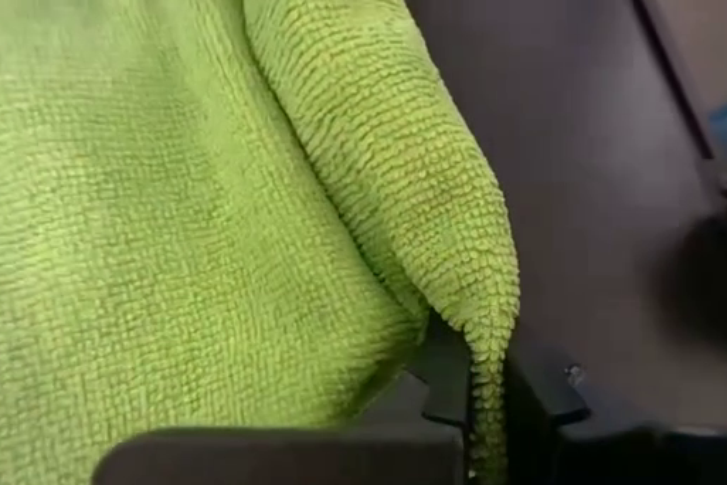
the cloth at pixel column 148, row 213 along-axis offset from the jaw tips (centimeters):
0.7
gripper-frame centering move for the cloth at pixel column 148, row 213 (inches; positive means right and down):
(-3.0, -1.1)
